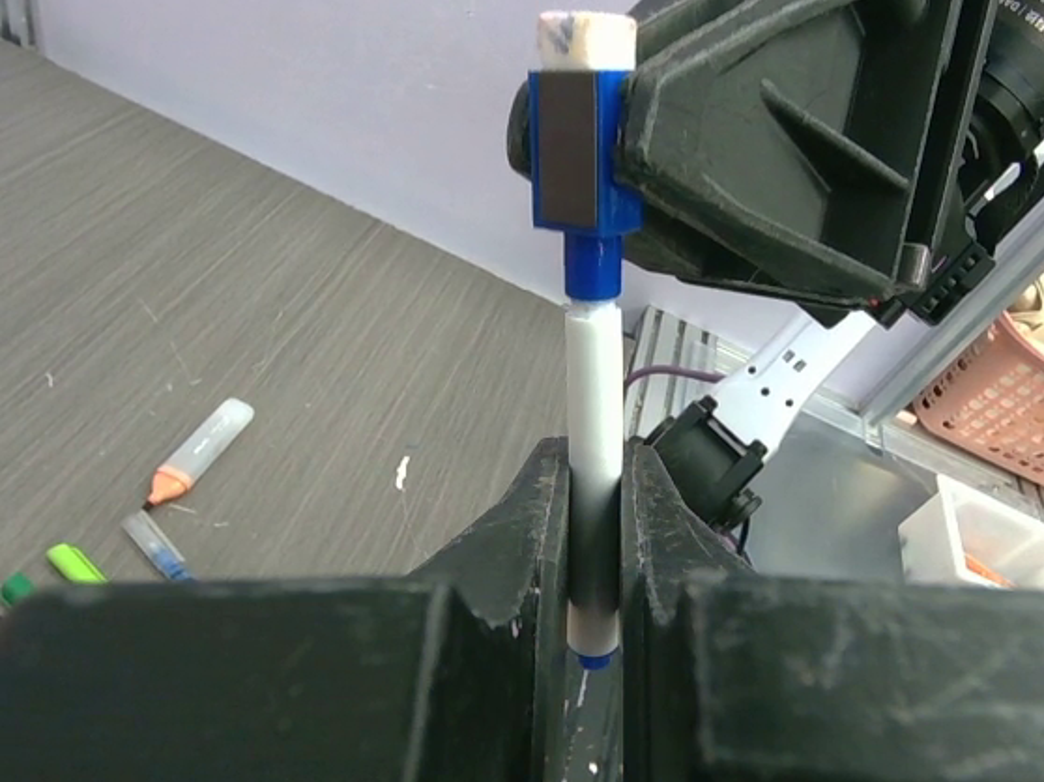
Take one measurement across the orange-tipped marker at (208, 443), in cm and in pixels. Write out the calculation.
Physical span ≈ 9.9 cm
Opposite edges: (146, 506), (248, 404)
Span in the image = √((248 - 146)² + (506 - 404)²) = 144 px
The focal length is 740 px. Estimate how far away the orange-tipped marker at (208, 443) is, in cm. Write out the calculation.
Depth = focal length · physical span / span in the image = 740 · 9.9 / 144 = 50.9 cm
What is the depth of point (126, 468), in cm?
48.2
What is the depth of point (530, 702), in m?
0.08
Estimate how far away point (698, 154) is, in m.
0.11
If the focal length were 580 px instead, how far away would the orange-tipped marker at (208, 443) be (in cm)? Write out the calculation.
Depth = focal length · physical span / span in the image = 580 · 9.9 / 144 = 39.9 cm
